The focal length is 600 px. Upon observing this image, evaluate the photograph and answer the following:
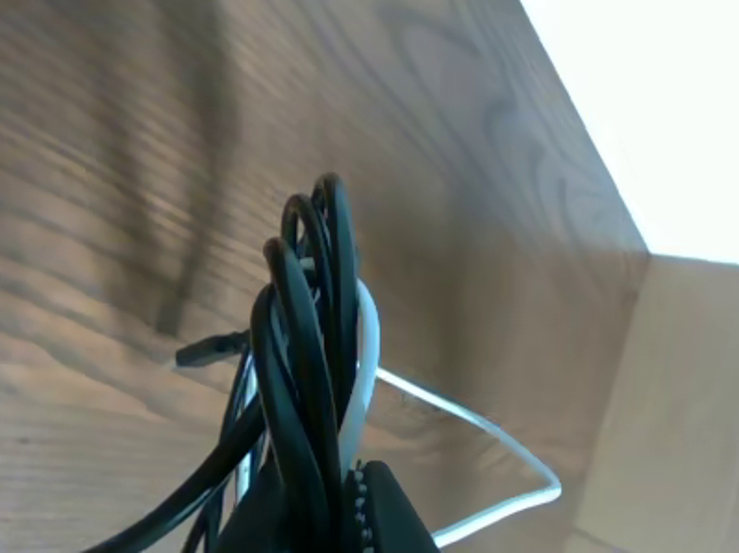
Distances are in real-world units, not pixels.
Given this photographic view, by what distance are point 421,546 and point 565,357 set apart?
2.194 feet

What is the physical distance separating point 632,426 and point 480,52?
622 mm

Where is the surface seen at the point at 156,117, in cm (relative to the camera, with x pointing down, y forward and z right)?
(-6.5, 23.9, -8.7)

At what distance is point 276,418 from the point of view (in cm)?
9.2

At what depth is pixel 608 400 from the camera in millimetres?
875

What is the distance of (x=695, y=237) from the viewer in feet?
2.657

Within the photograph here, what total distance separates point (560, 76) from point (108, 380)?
0.464 m

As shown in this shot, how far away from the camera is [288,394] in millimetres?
95

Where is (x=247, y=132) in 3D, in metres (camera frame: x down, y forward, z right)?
(-0.067, 0.277, -0.057)

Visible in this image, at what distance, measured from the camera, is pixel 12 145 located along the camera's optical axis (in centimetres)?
19.7

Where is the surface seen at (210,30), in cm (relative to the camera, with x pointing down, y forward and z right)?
(-10.5, 25.2, -6.8)

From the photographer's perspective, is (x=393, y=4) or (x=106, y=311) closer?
(x=106, y=311)

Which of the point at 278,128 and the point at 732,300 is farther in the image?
the point at 732,300

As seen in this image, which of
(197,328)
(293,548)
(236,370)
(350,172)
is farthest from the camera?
(350,172)

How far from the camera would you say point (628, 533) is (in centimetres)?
81.1

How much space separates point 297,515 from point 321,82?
0.865 ft

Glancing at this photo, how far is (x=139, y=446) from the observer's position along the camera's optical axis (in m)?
0.261

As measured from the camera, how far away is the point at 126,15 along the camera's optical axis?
221 mm

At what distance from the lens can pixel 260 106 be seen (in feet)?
0.920

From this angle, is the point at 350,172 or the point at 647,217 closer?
the point at 350,172

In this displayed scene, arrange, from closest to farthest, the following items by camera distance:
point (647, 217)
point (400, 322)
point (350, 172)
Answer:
1. point (350, 172)
2. point (400, 322)
3. point (647, 217)

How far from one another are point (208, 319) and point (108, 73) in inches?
4.54

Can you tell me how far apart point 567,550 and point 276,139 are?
77.9 centimetres
